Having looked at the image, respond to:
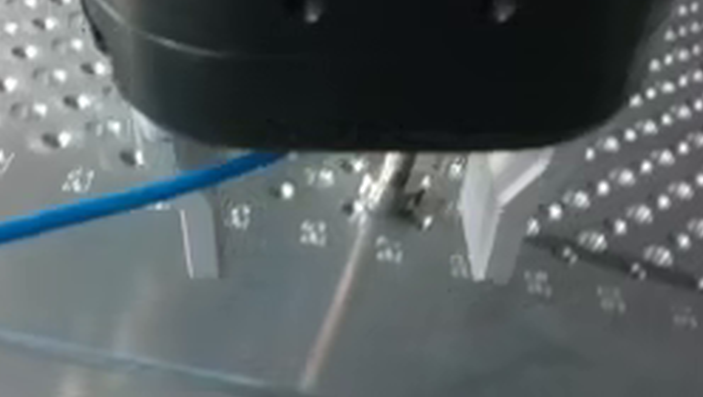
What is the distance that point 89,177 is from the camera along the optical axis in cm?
21.1

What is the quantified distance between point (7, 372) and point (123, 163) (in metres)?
0.075

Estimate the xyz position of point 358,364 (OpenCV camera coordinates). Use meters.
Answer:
(0.001, 0.036, 0.185)

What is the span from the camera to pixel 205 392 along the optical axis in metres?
0.166

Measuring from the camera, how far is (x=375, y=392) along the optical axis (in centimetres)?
17.9

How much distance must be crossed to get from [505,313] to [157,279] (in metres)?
0.085

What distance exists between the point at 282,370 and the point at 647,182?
0.162 metres

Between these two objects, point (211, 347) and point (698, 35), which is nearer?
point (211, 347)

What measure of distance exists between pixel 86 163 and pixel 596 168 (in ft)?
0.535

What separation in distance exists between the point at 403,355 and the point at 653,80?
21.9cm

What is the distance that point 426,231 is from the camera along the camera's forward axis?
0.763 feet

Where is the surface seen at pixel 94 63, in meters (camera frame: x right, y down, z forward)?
(-0.077, -0.040, 0.255)

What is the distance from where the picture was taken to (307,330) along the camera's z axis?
189mm

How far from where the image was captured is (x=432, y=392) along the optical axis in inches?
7.25

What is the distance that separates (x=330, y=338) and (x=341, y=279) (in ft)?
0.068

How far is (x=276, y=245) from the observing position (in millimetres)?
209

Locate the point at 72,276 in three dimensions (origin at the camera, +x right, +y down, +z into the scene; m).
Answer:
(-0.060, 0.017, 0.181)

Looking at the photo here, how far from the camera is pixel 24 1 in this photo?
274 mm

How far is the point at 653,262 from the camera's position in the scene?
25.0 centimetres

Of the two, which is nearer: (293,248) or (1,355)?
(1,355)

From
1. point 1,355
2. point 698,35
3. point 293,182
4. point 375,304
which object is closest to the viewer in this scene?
point 1,355

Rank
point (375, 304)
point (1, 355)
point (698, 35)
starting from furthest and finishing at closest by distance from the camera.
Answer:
1. point (698, 35)
2. point (375, 304)
3. point (1, 355)

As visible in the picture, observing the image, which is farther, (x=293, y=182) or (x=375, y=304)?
(x=293, y=182)
